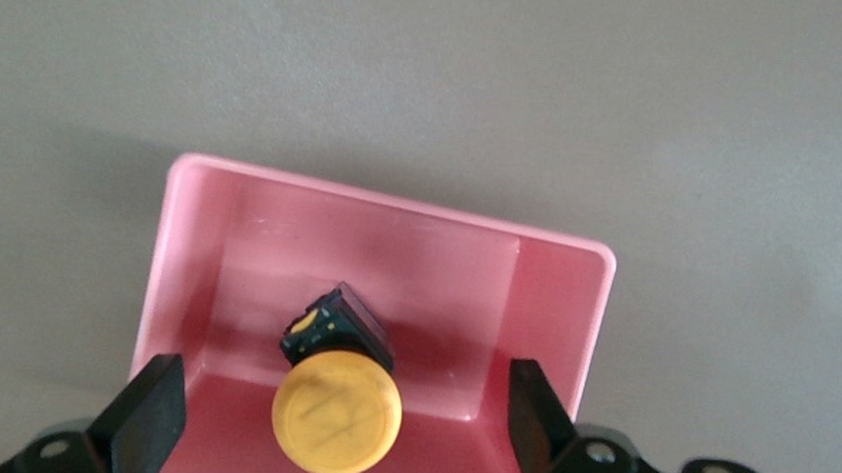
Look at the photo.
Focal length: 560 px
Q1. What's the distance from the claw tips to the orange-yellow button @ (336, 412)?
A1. Roughly 1.3 centimeters.

